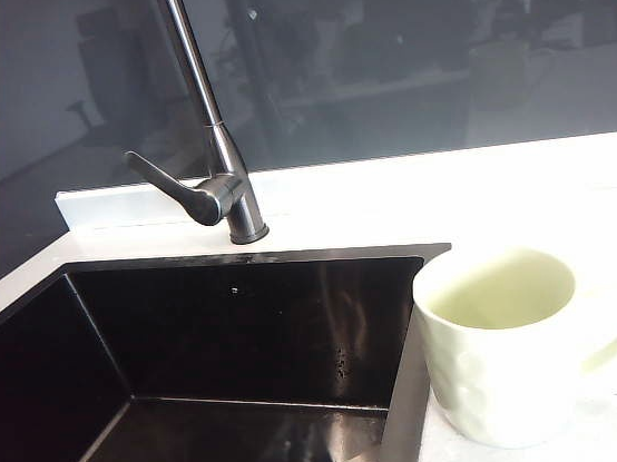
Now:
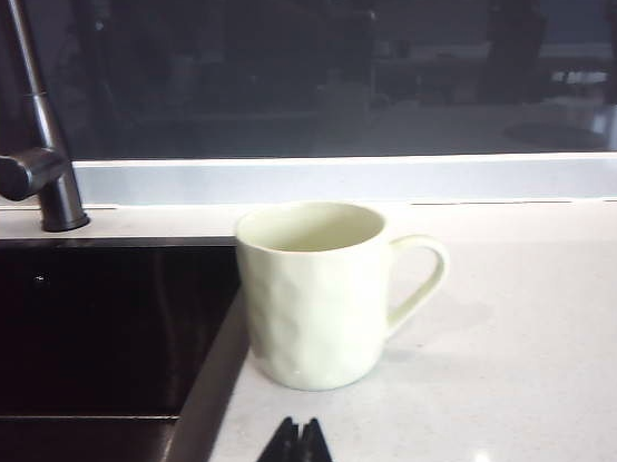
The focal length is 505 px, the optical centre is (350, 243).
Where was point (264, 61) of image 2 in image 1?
[417, 54]
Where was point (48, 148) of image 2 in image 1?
[229, 173]
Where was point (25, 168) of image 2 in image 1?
[213, 197]
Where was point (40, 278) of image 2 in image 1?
[235, 289]
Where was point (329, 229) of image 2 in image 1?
[508, 276]
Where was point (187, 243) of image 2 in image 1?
[357, 255]
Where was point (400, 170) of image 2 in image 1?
[575, 153]
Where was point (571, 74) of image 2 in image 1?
out of view
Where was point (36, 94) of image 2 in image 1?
[214, 124]
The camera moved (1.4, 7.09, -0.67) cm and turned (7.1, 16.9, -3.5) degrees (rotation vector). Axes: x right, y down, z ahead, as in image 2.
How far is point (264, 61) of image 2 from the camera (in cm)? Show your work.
In image 1: (417, 54)
Lens distortion: small
With the camera's turn undone = (417, 54) rotated by (-7.1, -16.9, 3.5) degrees = (276, 122)
Shift in y = 122 - 61 = 61 px
Pixels from centre = 122 - 243 = -121 px
Depth = (focal length · move down - pixels from centre · move ahead) / shift = (505 · 7.09 - (-121) · (-0.67)) / 61 = (3580.45 - 81.07) / 61 = 3499.38 / 61 = 57.4 cm
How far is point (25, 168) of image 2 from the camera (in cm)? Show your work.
In image 1: (213, 197)
Lens distortion: small
With the camera's turn undone = (213, 197) rotated by (-7.1, -16.9, 3.5) degrees = (36, 244)
Shift in y = 244 - 168 = 76 px
Pixels from centre = 244 - 243 = 1 px
Depth = (focal length · move down - pixels from centre · move ahead) / shift = (505 · 7.09 - 1 · (-0.67)) / 76 = (3580.45 - (-0.67)) / 76 = 3581.12 / 76 = 47.1 cm
